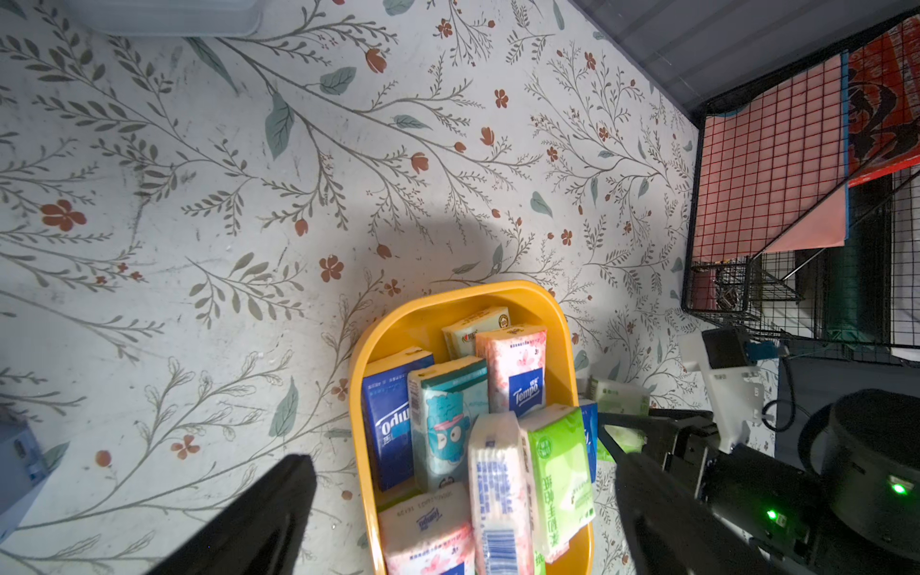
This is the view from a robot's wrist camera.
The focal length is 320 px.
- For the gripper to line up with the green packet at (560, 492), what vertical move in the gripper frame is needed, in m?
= 0.110 down
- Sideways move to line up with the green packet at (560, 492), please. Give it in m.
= 0.063 to the right
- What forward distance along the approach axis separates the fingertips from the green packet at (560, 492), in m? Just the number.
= 0.063
